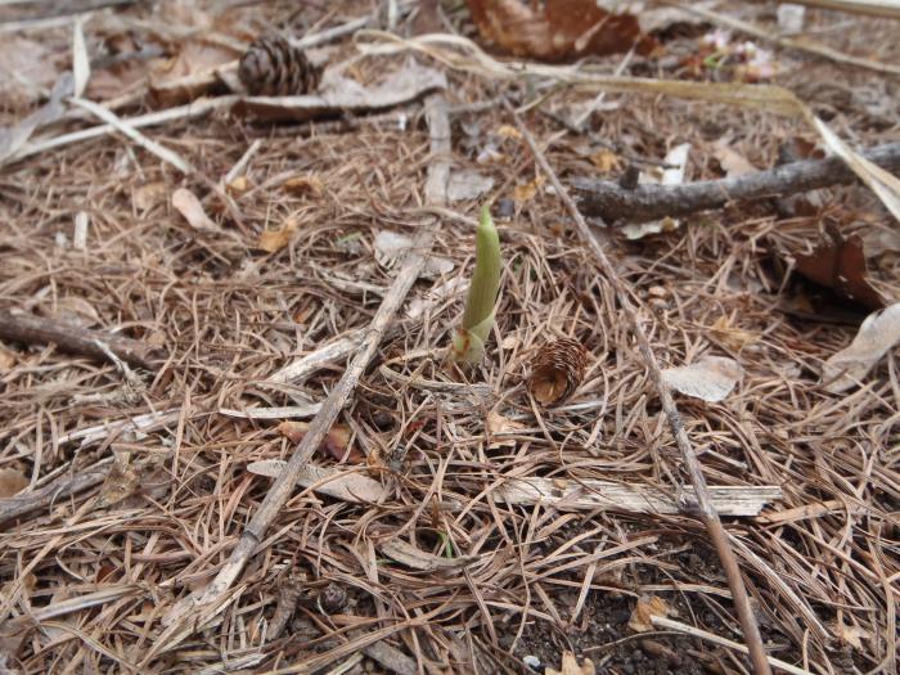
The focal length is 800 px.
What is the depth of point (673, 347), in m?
0.308
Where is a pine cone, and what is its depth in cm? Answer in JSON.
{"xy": [277, 68], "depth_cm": 40.4}
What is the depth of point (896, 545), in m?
0.255
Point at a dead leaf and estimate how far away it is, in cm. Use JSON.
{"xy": [346, 95], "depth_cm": 42.2}
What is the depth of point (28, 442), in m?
0.279
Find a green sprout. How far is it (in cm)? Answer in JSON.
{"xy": [480, 293], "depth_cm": 26.5}
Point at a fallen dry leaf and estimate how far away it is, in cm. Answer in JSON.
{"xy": [327, 481], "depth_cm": 25.7}
